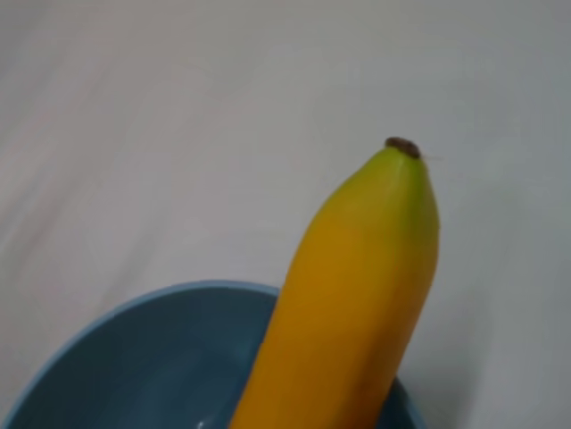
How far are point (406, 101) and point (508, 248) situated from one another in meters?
0.10

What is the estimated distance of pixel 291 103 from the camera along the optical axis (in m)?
0.33

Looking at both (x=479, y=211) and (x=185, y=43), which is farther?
(x=185, y=43)

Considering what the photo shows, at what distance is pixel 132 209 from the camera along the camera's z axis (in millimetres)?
329

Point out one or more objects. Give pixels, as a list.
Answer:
- banana (357, 305)

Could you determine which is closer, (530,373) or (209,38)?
(530,373)

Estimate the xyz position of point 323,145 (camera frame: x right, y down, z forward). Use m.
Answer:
(0.018, -0.040, 0.308)

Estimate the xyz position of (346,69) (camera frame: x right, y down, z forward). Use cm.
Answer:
(3.3, -8.9, 33.0)

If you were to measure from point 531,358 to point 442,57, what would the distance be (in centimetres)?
17.4

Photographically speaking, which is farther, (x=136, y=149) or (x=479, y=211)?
(x=136, y=149)

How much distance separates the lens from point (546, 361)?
0.22m

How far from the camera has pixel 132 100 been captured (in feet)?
1.24

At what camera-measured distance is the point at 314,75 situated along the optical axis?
1.100ft

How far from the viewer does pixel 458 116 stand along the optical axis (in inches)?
11.42

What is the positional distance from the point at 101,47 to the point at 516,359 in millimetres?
358

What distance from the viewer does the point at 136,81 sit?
1.264 ft

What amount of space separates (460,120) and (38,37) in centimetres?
35.2

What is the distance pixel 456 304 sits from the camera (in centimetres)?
24.3
